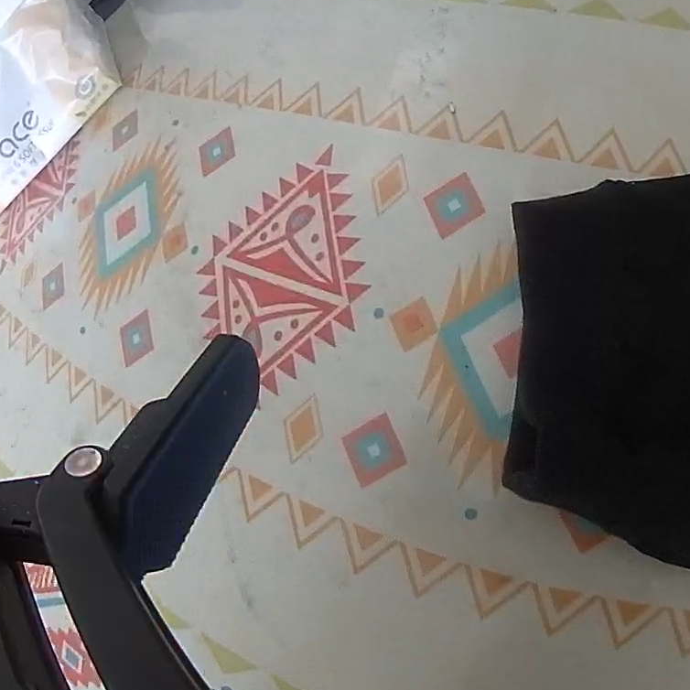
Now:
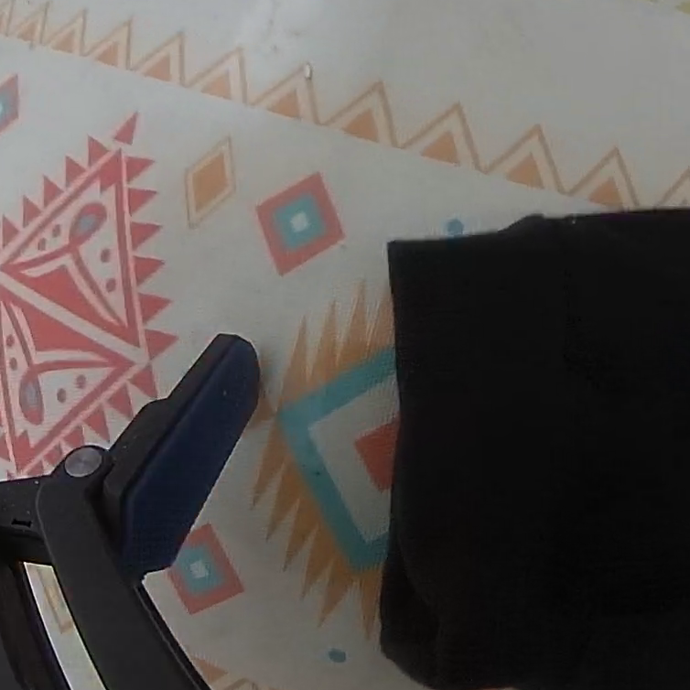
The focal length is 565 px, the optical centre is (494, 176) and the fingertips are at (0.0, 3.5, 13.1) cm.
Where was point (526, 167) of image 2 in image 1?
[605, 156]
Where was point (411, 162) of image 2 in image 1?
[527, 160]
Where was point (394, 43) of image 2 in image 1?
[510, 84]
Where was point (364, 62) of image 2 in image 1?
[490, 99]
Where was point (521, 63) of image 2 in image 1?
[598, 88]
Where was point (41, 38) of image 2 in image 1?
[246, 101]
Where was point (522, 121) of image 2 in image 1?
[602, 127]
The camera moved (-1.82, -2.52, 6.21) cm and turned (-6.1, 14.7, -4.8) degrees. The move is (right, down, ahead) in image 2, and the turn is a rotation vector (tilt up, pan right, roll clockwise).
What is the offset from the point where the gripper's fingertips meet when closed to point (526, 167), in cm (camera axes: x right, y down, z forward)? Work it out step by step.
In image 1: (605, 156)
Lens distortion: small
Without the rotation = (605, 156) rotated by (6.1, -14.7, 4.8) degrees = (463, 99)
Parallax in y = 99 - 167 = -68 px
Pixels from centre = 99 - 176 = -77 px
Depth = (focal length * move down - pixels from centre * move ahead) / parallax = (565 * (-2.52) - (-77) * 6.21) / (-68) = (-1423.8 - (-478.17)) / (-68) = -945.63 / (-68) = 13.9 cm
Right of the camera = (x - centre x) * depth / focal length = (526 - 494) * 13.9 / 565 = 0.8 cm
Down from the camera = (y - centre y) * depth / focal length = (167 - 176) * 13.9 / 565 = -0.2 cm
From the fingertips = (right, down, depth) - fingertips = (0.8, -0.2, 13.9) - (0.0, 3.5, 13.1) = (0.8, -3.7, 0.8) cm
Would closing now pinch that exact spot? no
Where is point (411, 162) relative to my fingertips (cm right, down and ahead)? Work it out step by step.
In image 1: (527, 160)
Lens distortion: small
Without the rotation = (527, 160) rotated by (6.1, -14.7, 4.8) degrees = (384, 95)
Parallax in y = 95 - 162 = -67 px
Pixels from centre = 95 - 176 = -81 px
Depth = (focal length * move down - pixels from centre * move ahead) / parallax = (565 * (-2.52) - (-81) * 6.21) / (-67) = (-1423.8 - (-503.01)) / (-67) = -920.79 / (-67) = 13.7 cm
Right of the camera = (x - centre x) * depth / focal length = (411 - 494) * 13.7 / 565 = -2.0 cm
Down from the camera = (y - centre y) * depth / focal length = (162 - 176) * 13.7 / 565 = -0.3 cm
From the fingertips = (right, down, depth) - fingertips = (-2.0, -0.3, 13.7) - (0.0, 3.5, 13.1) = (-2.0, -3.8, 0.6) cm
Would closing now pinch that exact spot? no
